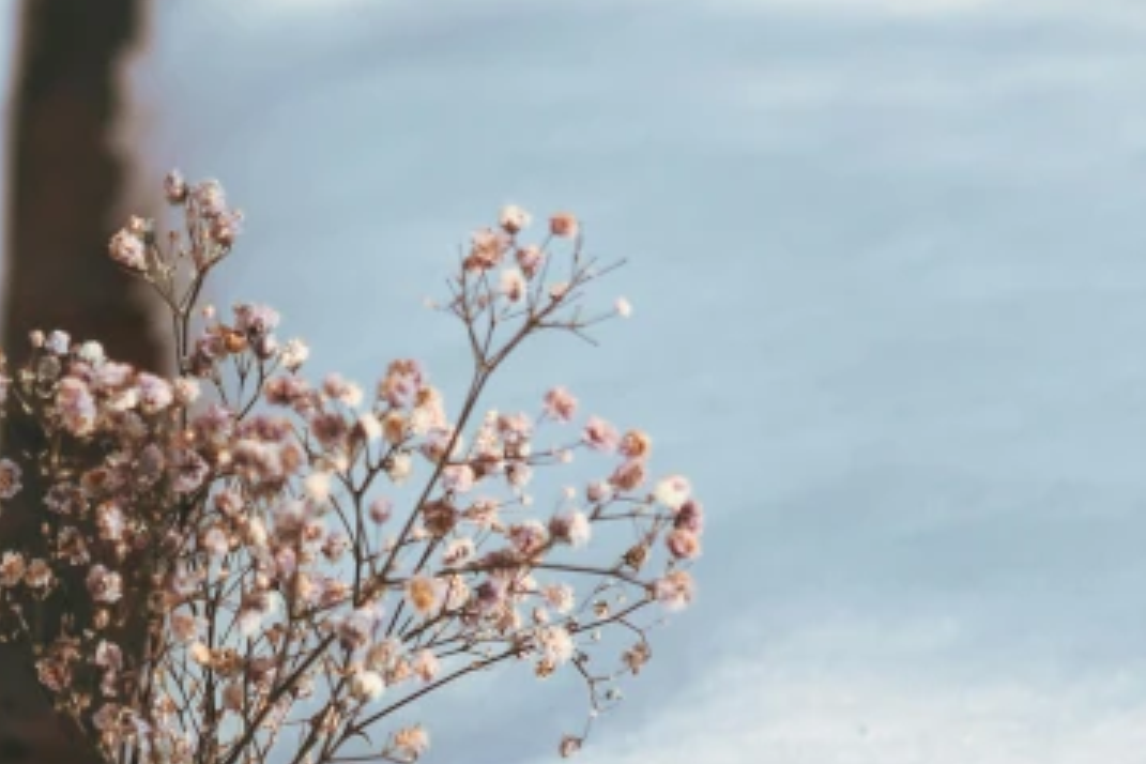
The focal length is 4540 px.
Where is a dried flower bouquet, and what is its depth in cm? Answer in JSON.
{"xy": [296, 550], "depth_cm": 96.1}
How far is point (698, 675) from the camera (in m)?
1.12
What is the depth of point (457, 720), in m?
1.14
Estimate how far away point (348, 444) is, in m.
0.96
